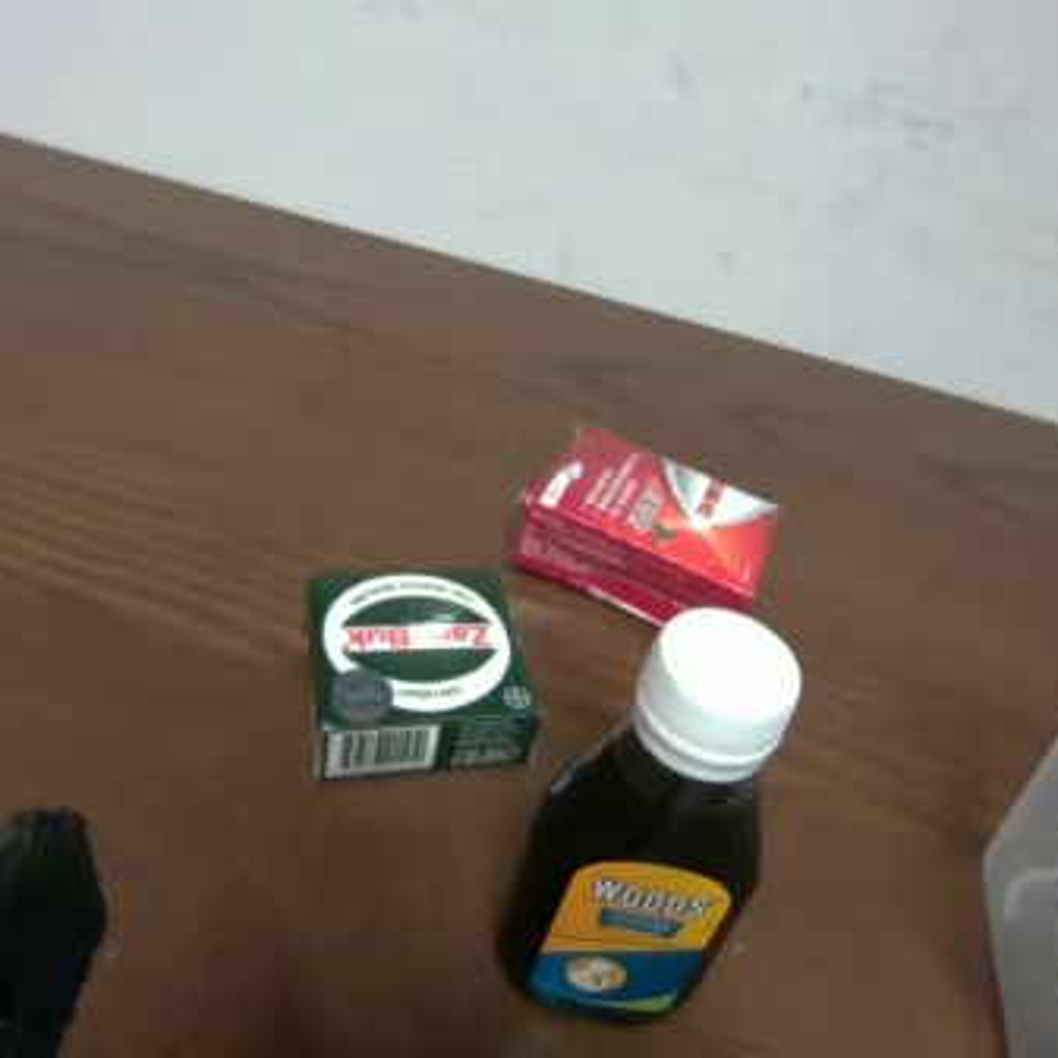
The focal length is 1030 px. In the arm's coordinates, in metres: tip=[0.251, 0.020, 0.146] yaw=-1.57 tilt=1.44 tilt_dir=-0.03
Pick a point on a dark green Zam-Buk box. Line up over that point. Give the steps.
Dark green Zam-Buk box: pixel (414, 653)
Spot straight below the gripper: below the picture
Error right in the picture ≈ -0.011 m
Error up in the picture ≈ 0.163 m
Picture right, in the arm's axes = (cos(yaw), sin(yaw)) = (cos(-1.57), sin(-1.57)) = (0.001, -1.000)
Picture up, in the arm's axes = (-sin(yaw), cos(yaw)) = (1.000, 0.001)
Move = error right × picture right + error up × picture up = -0.011 × (0.001, -1.000) + 0.163 × (1.000, 0.001) = (0.163, 0.011) m
New position = tip + move = (0.251, 0.020) + (0.163, 0.011) = (0.414, 0.031) m
Distance to move = √(0.163² + 0.011²) = 0.163 m
Lined up to begin with (within 0.02 m)? 0.163 ≥ 0.02, so no
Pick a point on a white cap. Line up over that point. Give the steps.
White cap: pixel (722, 678)
Spot straight below the gripper: below the picture
Error right in the picture ≈ 0.045 m
Error up in the picture ≈ 0.082 m
Picture right, in the arm's axes = (cos(yaw), sin(yaw)) = (cos(-1.57), sin(-1.57)) = (0.001, -1.000)
Picture up, in the arm's axes = (-sin(yaw), cos(yaw)) = (1.000, 0.001)
Move = error right × picture right + error up × picture up = 0.045 × (0.001, -1.000) + 0.082 × (1.000, 0.001) = (0.082, -0.045) m
New position = tip + move = (0.251, 0.020) + (0.082, -0.045) = (0.333, -0.025) m
Distance to move = √(0.082² + (-0.045)²) = 0.094 m
Lined up to begin with (within 0.02 m)? 0.094 ≥ 0.02, so no
